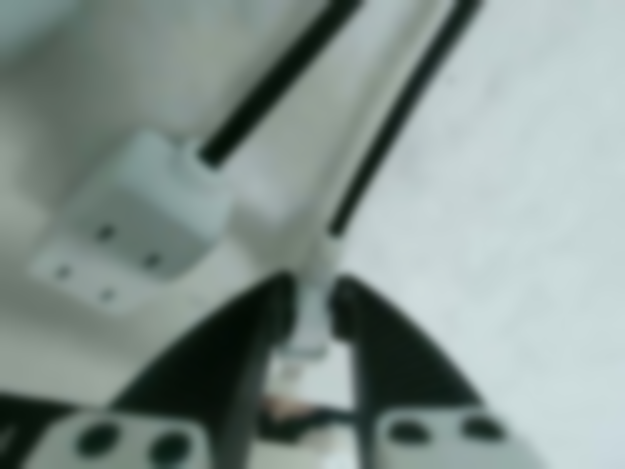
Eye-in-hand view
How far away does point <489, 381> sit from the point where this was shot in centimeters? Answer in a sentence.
It's 17.0 centimeters away.
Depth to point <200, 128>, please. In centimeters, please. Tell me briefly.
Roughly 10.0 centimeters from the viewpoint.
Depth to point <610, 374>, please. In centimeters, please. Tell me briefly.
Depth: 16.2 centimeters.
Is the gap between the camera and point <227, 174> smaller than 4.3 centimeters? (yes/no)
No
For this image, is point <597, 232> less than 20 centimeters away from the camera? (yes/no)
Yes
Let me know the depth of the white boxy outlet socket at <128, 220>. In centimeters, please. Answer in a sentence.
The camera is 9.6 centimeters from the white boxy outlet socket at <128, 220>.
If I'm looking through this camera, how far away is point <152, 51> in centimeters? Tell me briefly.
Somewhere near 8.8 centimeters.
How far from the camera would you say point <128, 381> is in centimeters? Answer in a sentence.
I'd say 18.7 centimeters.
